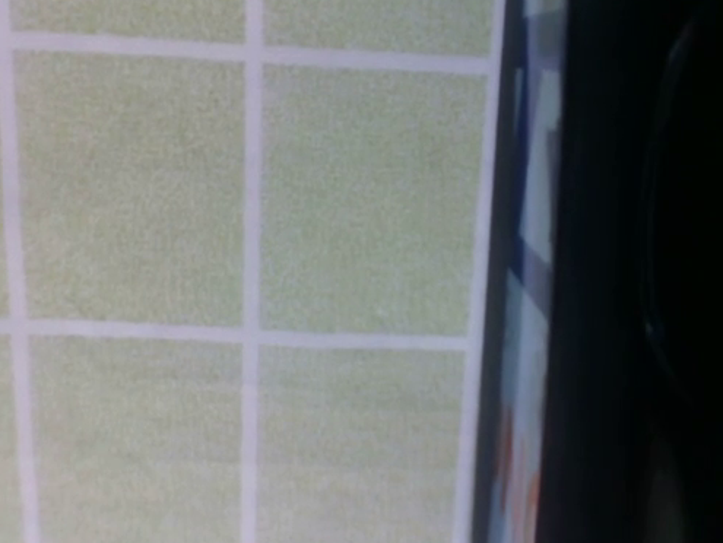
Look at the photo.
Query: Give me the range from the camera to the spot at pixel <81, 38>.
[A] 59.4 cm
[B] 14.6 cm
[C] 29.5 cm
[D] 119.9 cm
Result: B
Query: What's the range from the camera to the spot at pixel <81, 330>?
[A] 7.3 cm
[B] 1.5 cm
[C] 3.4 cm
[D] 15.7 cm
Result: D
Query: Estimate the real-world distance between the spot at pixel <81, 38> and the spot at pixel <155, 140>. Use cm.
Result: 1.9 cm.
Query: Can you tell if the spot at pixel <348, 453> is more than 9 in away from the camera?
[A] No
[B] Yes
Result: A
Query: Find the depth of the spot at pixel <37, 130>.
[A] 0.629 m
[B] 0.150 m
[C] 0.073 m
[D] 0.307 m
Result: B
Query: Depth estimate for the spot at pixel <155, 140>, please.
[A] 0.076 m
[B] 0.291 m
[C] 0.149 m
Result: C
